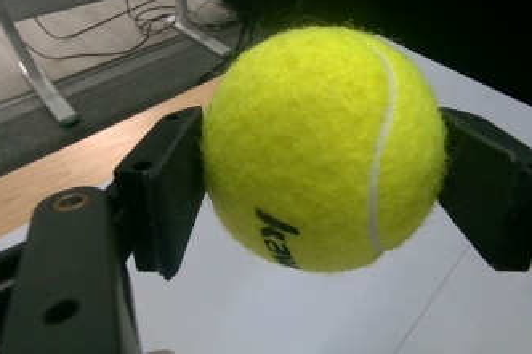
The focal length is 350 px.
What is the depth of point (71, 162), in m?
0.393
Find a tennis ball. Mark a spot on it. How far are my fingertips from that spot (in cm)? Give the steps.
Where the fingertips would meet: pixel (311, 146), depth ≈ 10.8 cm
Tennis ball: pixel (322, 125), depth ≈ 7.9 cm
Ahead = object depth - fingertip depth = 7.9 - 10.8 = -2.9 cm
Right of the fingertips ≈ 0.1 cm
Down from the fingertips ≈ -0.4 cm
Distance = √(ahead² + right² + down²) = √((-2.9)² + 0.1² + (-0.4)²) = 2.9 cm
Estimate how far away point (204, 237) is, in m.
0.314
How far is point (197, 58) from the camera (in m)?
1.795
